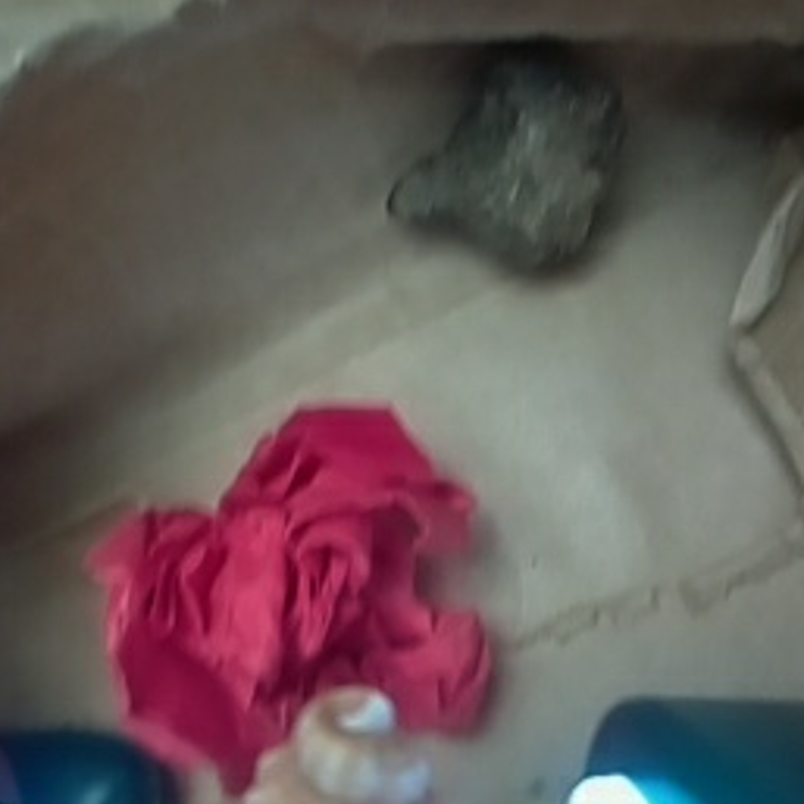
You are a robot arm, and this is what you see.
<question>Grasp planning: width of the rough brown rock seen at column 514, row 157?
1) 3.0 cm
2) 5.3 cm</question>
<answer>1) 3.0 cm</answer>
